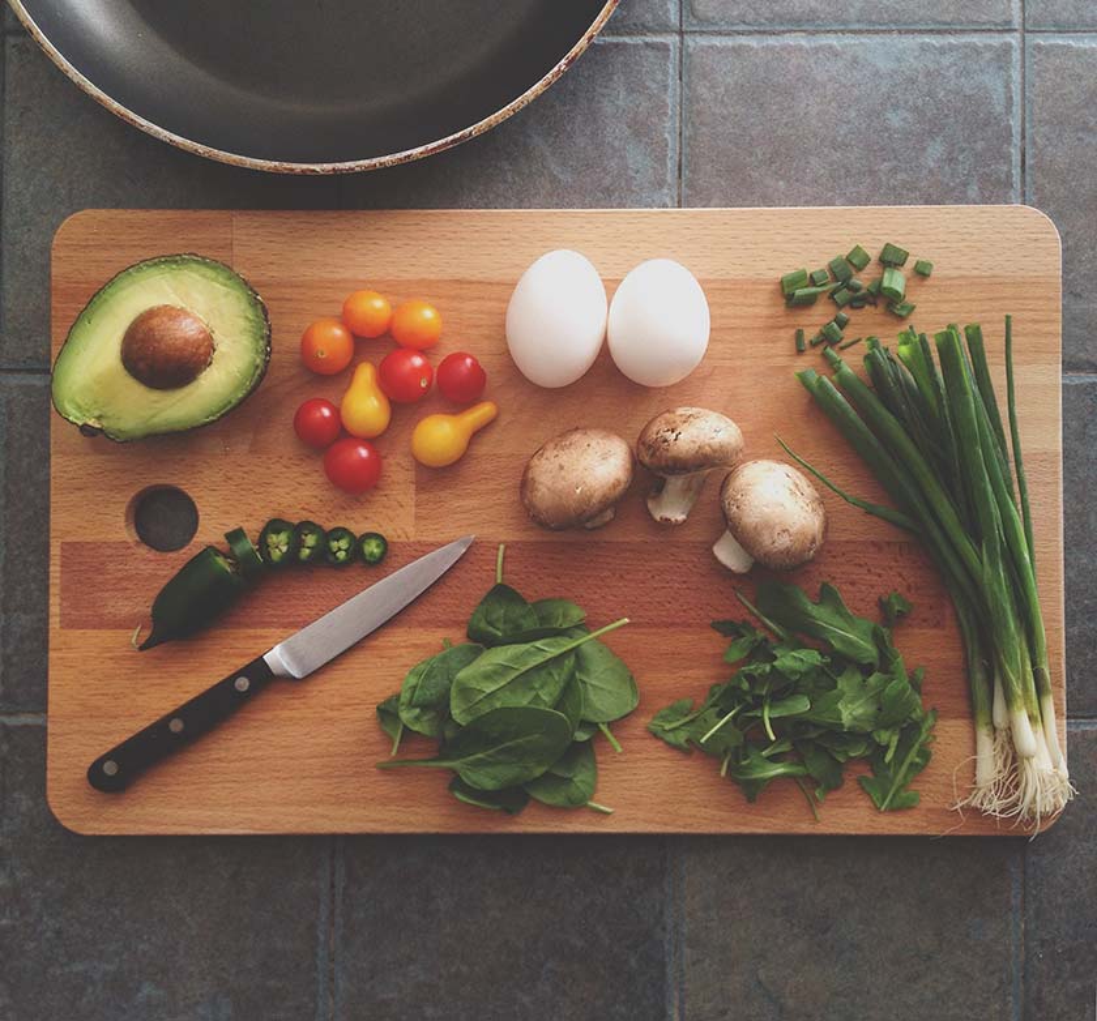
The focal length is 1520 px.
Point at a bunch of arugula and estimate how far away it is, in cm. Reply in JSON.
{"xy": [810, 701], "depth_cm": 65.9}
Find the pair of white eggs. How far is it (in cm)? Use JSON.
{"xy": [585, 320], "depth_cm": 64.5}
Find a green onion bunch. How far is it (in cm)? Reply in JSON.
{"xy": [961, 539], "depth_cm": 65.7}
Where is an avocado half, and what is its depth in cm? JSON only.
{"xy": [162, 349], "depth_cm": 61.9}
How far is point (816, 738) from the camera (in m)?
0.666
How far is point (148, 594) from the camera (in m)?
0.681
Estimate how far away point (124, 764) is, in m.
0.672
